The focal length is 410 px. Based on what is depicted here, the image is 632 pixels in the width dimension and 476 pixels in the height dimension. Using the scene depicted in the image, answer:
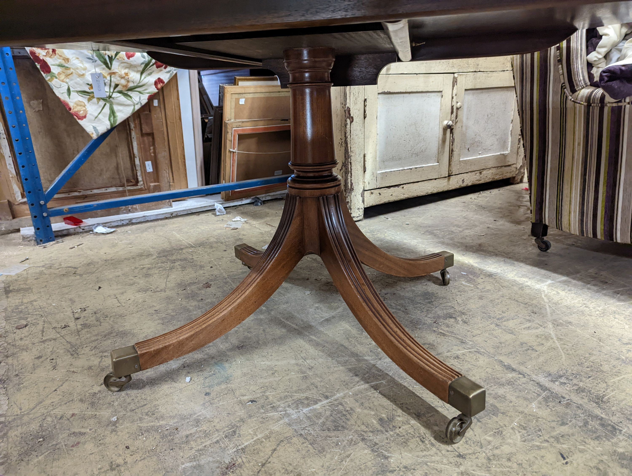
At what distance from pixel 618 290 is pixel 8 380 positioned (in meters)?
1.64

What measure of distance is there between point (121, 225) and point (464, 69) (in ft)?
6.47

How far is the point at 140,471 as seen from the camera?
26.3 inches

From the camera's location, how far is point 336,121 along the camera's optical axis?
1.94 metres

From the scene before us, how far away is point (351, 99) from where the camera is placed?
1885 mm

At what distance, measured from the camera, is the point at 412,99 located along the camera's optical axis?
209cm

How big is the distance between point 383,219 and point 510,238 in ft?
1.94

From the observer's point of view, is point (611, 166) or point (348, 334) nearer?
point (348, 334)

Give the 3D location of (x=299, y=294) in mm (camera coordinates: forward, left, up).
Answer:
(1297, 50, -175)

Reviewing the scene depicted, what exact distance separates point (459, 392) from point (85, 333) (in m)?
0.93

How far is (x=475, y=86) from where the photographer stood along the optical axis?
230 cm

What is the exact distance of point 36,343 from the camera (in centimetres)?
103

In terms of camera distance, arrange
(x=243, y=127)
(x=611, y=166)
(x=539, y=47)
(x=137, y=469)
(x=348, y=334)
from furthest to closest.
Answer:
1. (x=243, y=127)
2. (x=611, y=166)
3. (x=348, y=334)
4. (x=539, y=47)
5. (x=137, y=469)

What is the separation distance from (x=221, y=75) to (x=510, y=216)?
2.96 meters

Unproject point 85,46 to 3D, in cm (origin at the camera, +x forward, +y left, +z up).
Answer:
(89, 49, 41)

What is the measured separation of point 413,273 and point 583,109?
748 millimetres

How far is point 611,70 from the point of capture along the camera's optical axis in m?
1.00

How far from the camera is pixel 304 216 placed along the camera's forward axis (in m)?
1.01

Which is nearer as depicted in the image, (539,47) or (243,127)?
(539,47)

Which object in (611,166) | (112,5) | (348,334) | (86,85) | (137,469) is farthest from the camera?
(86,85)

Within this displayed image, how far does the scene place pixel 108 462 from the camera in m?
0.69

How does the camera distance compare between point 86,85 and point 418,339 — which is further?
point 86,85

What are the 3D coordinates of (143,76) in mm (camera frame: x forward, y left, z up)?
(2135, 889, 830)
